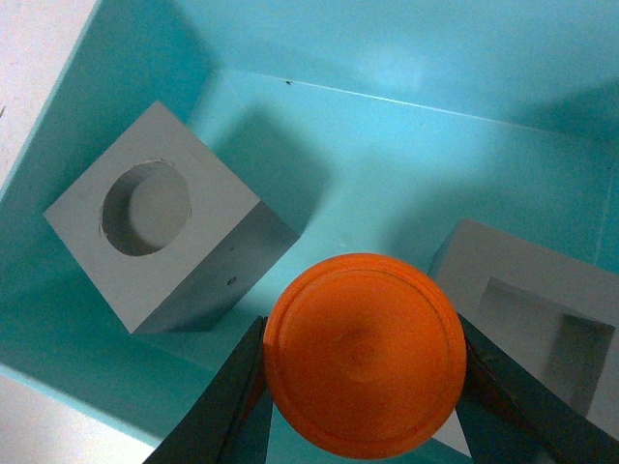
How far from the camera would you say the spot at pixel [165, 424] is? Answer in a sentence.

The estimated depth of the spot at pixel [165, 424] from the camera is 0.162 m.

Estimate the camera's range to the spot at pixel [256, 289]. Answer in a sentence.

The z-distance from the camera to the spot at pixel [256, 289] is 0.258 m.

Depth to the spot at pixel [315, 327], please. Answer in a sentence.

Seen from the camera, the spot at pixel [315, 327] lies at a depth of 0.088 m.

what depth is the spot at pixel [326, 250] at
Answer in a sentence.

In this image, the depth of the spot at pixel [326, 250] is roughly 0.257 m.

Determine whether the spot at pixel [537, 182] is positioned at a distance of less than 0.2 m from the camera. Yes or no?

No

